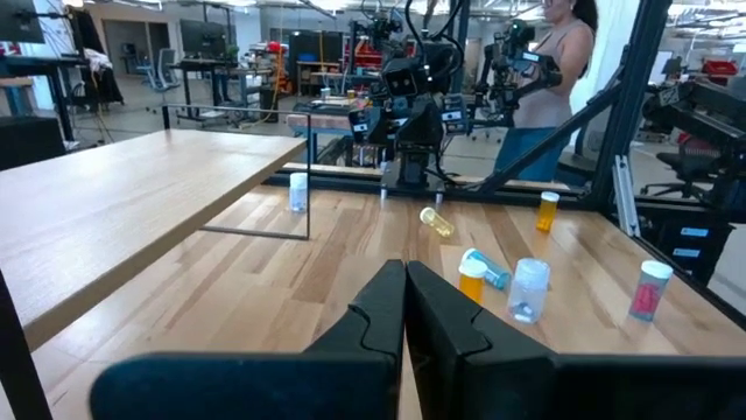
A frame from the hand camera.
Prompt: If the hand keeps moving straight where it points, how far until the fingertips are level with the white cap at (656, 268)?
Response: 25.3cm

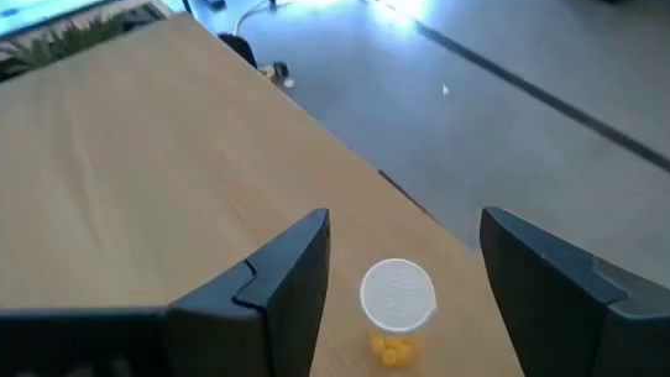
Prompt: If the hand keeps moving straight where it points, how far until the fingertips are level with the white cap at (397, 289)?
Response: 1.9cm

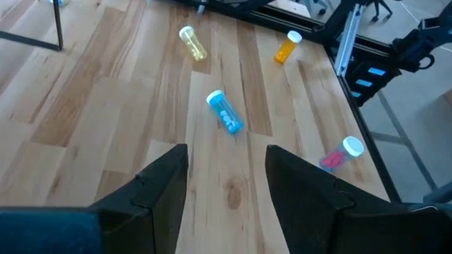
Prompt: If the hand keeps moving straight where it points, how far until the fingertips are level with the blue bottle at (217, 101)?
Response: 26.2cm

